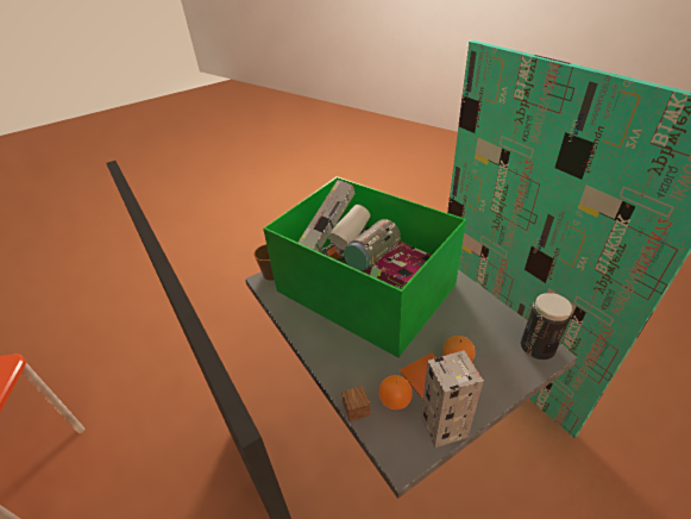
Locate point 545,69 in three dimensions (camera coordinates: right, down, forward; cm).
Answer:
(51.1, -48.5, 109.9)

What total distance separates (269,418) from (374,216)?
95.2 cm

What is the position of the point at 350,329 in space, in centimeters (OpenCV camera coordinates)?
(1.1, 17.5, 106.3)

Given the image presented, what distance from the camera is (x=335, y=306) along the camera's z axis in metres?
1.045

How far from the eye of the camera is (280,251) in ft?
3.494

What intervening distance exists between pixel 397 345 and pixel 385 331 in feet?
0.141

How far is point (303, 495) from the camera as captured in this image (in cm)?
143.9

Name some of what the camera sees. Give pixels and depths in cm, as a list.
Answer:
- cube [356,404]: 86.5 cm
- jar [546,325]: 90.4 cm
- cup [349,226]: 108.5 cm

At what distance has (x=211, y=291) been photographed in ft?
7.342

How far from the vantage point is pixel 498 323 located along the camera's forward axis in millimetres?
1067

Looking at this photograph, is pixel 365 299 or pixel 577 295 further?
pixel 577 295

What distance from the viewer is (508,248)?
4.765 feet

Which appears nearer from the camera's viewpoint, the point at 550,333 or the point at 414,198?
the point at 550,333

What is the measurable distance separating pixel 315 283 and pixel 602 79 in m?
0.821

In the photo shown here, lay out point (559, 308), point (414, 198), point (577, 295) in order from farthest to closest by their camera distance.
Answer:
point (414, 198)
point (577, 295)
point (559, 308)

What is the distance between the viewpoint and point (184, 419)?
5.500 feet

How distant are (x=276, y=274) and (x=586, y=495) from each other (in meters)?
1.251

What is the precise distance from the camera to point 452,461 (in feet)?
4.937
